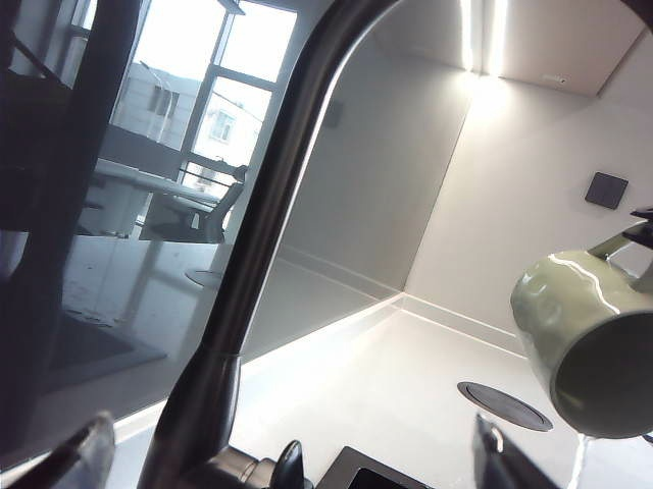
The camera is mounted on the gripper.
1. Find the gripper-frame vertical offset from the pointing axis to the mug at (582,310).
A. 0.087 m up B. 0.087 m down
B
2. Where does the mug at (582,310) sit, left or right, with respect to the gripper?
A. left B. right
B
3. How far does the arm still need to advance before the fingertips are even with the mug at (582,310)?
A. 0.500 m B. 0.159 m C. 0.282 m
B
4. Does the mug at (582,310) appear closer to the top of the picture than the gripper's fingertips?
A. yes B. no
A
